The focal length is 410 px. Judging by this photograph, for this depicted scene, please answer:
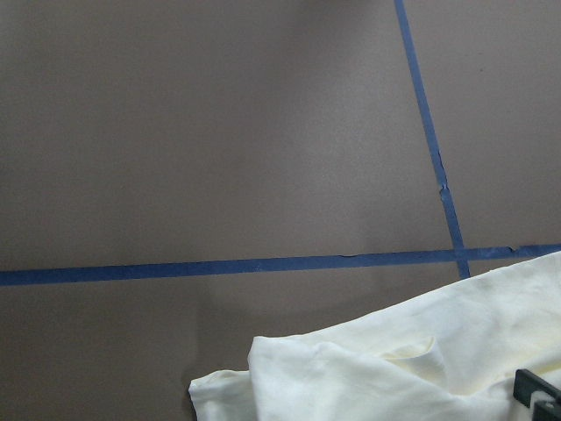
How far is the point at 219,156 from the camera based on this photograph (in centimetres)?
32.9

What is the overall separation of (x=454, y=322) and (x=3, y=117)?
0.374m

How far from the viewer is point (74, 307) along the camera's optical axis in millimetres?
274

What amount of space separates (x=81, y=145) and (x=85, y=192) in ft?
0.131

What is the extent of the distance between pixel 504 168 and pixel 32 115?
0.401m

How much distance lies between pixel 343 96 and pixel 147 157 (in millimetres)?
179

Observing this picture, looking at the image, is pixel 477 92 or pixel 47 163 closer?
pixel 47 163

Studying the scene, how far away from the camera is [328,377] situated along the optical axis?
0.259 m

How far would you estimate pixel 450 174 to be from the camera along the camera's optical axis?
358mm

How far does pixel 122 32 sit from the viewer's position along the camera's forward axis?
13.95 inches

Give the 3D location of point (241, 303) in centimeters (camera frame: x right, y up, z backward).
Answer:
(-2.8, -6.5, -29.2)

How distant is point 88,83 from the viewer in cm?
33.3

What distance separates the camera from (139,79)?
34.2 centimetres

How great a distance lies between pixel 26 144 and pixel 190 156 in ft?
0.400

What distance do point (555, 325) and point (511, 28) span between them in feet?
1.020

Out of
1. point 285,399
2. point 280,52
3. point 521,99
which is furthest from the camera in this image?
point 521,99

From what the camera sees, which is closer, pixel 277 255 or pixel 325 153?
pixel 277 255

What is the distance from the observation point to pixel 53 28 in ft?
1.132

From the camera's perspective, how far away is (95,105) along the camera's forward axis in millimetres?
327

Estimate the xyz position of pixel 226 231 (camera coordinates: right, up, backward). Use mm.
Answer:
(-41, -14, -308)

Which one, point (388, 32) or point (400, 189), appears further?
point (388, 32)

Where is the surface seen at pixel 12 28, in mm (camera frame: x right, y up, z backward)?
(-225, 154, -339)

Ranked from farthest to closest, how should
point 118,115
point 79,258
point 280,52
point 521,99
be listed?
1. point 521,99
2. point 280,52
3. point 118,115
4. point 79,258
